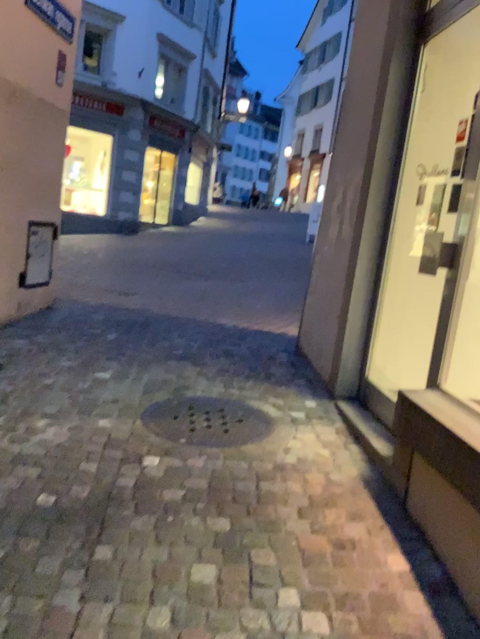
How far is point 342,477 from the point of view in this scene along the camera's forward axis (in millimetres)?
2999

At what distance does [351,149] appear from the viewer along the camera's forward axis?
4.23m

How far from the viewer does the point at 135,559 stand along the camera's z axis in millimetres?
2221

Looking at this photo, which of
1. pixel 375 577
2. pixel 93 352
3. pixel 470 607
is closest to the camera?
pixel 470 607

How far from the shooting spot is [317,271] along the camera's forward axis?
466 cm

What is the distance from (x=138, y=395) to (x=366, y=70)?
2362mm

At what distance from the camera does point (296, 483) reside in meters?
2.89

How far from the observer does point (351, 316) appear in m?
3.92

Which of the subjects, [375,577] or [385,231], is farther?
[385,231]

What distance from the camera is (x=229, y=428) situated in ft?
11.3

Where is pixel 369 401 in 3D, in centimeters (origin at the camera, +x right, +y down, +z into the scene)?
(78, 49, 389)

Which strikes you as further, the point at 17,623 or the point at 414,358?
the point at 414,358

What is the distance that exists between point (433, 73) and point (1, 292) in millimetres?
3227

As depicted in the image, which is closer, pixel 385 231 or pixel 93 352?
pixel 385 231

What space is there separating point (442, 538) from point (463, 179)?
1.51 m

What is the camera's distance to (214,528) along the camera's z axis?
245 cm

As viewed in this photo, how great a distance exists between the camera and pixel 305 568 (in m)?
2.24

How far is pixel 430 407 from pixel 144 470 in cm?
126

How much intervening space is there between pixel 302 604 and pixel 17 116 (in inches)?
155

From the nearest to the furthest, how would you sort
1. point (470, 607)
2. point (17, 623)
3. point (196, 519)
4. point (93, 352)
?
point (17, 623) → point (470, 607) → point (196, 519) → point (93, 352)

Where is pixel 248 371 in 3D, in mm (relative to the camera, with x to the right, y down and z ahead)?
(55, 355, 4465)

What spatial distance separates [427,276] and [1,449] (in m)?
2.53

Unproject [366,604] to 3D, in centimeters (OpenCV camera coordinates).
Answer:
(40, 91, 207)
